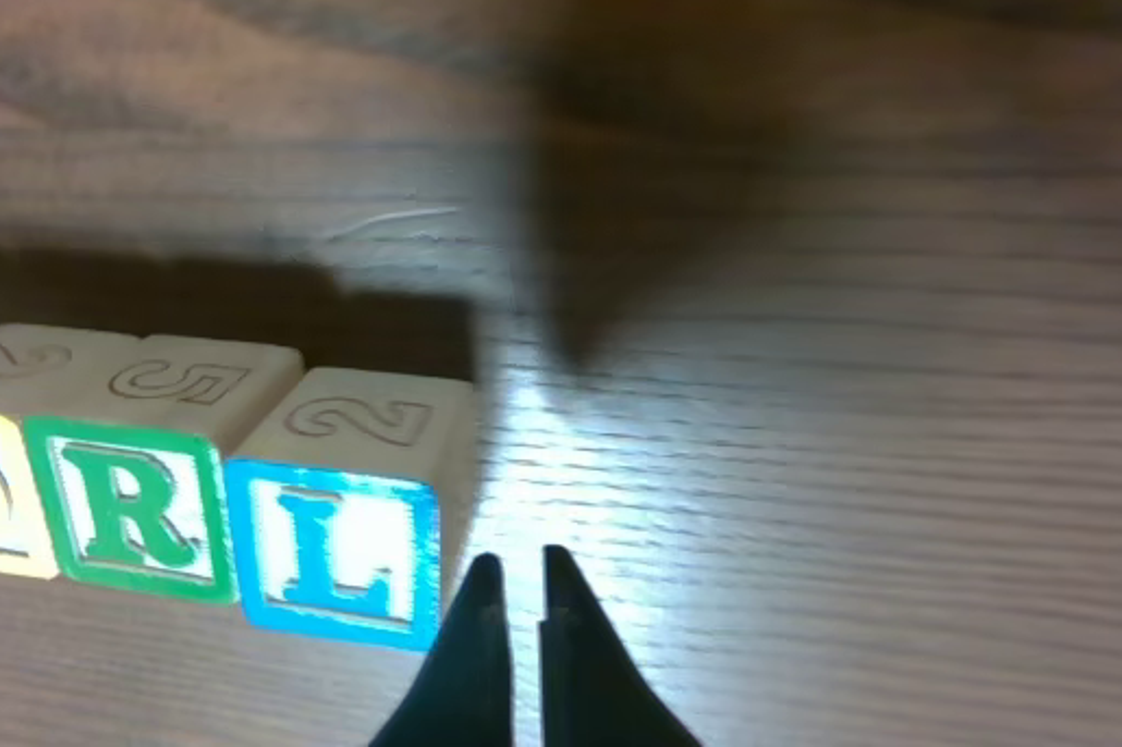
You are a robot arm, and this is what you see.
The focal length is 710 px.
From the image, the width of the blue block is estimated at 1.2 inches.
